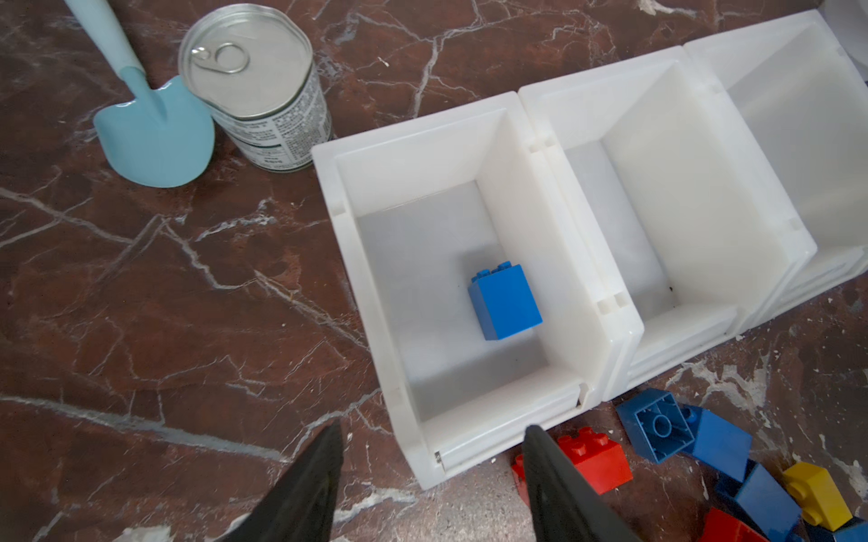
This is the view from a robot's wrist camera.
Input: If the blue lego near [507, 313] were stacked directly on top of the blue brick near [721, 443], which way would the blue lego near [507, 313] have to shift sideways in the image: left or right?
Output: right
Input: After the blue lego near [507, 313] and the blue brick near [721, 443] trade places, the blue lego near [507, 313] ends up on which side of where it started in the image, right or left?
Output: right
